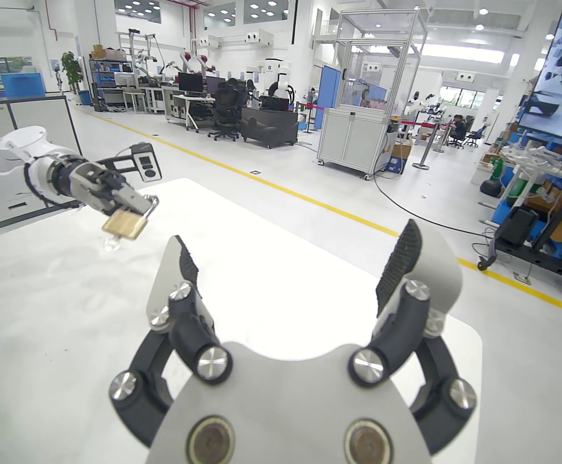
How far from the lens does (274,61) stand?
3999 mm

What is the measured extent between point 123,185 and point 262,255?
0.311m

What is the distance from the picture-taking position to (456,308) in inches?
49.81

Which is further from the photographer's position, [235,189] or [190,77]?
[190,77]

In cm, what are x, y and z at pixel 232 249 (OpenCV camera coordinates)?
(-13.4, 6.9, 51.5)

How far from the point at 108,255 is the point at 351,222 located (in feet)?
6.485

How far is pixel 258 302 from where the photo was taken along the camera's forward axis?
1.293 ft

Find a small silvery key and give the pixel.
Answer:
[113, 244]

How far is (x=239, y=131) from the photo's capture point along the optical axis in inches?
184.58

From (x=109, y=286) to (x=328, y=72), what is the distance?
8.510 m

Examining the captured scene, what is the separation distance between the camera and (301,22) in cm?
619.1

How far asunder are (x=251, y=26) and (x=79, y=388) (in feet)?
28.401

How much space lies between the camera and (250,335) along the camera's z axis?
33.9cm

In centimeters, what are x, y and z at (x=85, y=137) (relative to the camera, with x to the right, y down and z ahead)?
(-362.3, -149.7, 340.9)

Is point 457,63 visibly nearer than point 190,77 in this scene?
No

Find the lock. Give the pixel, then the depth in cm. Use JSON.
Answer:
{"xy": [124, 223], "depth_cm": 29.3}

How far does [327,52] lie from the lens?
699.4cm

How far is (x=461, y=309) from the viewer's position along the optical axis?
4.163 feet

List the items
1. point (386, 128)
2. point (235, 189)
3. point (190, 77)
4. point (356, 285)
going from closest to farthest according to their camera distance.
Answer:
point (356, 285) < point (235, 189) < point (386, 128) < point (190, 77)
